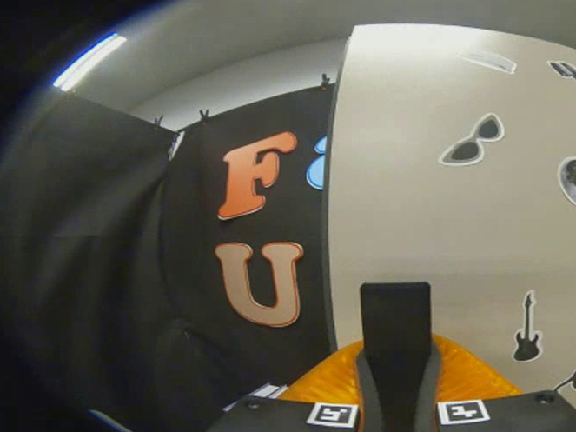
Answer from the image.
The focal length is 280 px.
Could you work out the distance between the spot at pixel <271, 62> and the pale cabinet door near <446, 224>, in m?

1.895

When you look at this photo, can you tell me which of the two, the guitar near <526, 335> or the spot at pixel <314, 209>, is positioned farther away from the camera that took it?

spot at pixel <314, 209>

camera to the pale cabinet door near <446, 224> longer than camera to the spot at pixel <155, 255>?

no

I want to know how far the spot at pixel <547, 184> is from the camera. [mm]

127

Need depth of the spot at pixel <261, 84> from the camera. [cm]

158.8

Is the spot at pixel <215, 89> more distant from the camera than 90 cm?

yes

